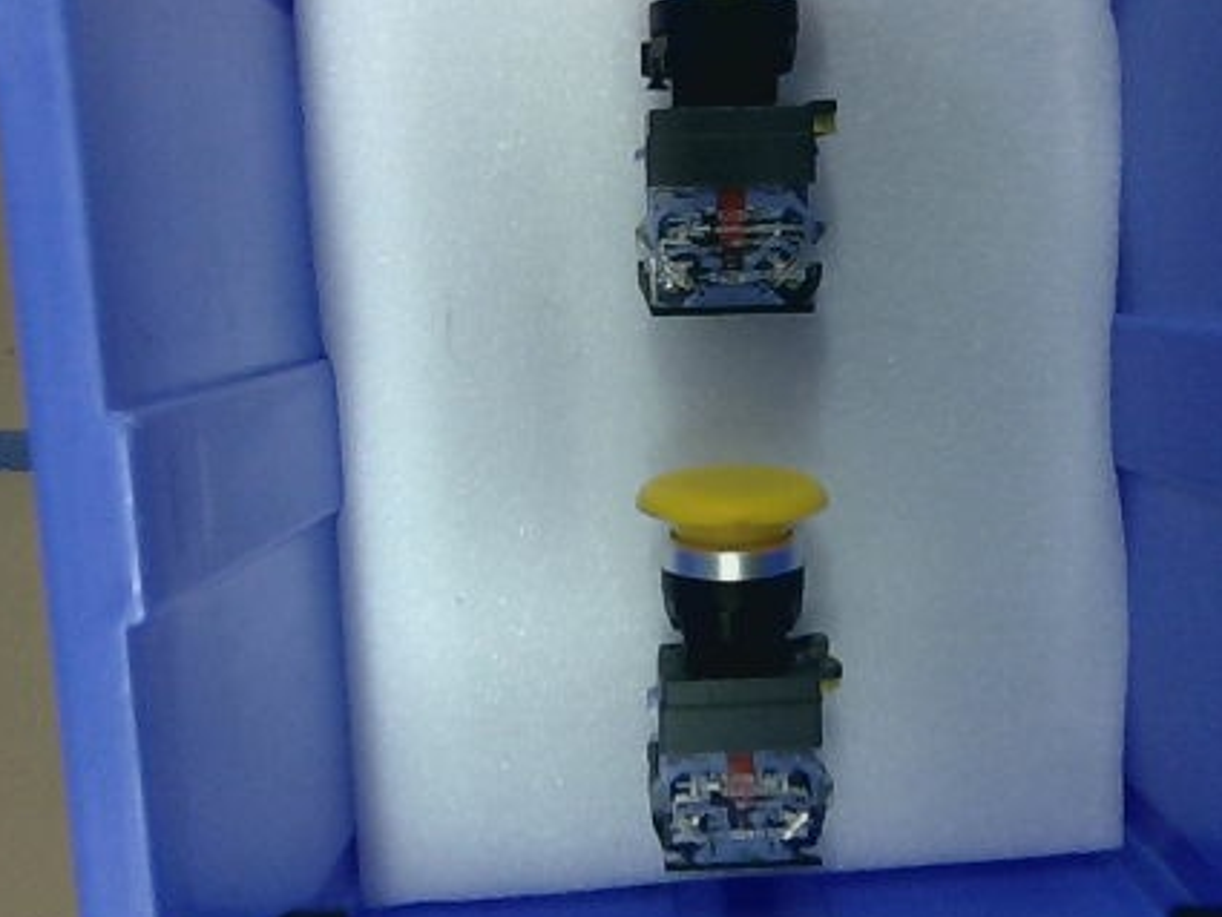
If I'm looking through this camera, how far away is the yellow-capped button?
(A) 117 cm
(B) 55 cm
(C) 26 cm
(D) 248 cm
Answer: (C) 26 cm
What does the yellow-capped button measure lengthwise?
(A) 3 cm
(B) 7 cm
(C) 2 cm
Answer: (A) 3 cm
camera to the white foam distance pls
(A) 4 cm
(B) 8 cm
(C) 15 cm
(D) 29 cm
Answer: (D) 29 cm
